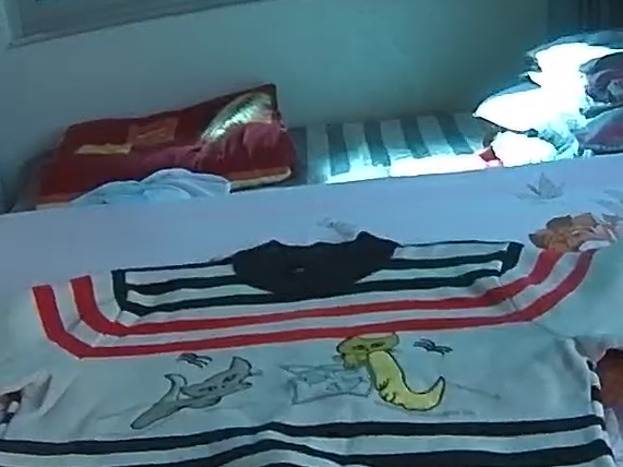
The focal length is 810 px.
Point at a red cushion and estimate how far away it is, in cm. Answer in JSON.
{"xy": [236, 138], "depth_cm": 185.6}
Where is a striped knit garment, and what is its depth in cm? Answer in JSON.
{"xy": [362, 428], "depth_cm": 53.9}
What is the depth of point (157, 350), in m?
0.662
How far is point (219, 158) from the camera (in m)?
1.813
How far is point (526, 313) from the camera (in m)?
0.643
